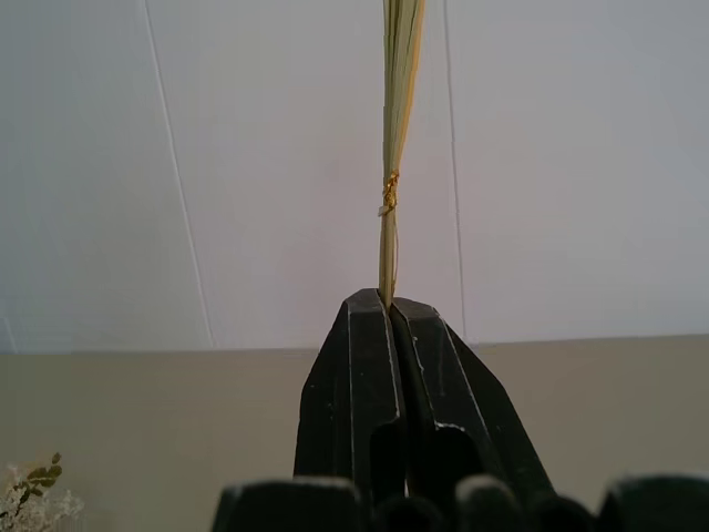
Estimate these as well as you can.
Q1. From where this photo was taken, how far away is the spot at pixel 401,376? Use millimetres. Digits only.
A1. 70

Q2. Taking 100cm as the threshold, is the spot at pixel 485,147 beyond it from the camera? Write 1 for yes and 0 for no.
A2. 0

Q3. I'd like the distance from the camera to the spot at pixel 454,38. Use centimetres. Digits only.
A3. 50.0

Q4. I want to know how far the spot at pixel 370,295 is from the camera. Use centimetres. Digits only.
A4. 8.9

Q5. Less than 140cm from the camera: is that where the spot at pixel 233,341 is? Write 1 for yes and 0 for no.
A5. 1

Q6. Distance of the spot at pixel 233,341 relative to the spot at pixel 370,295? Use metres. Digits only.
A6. 0.635

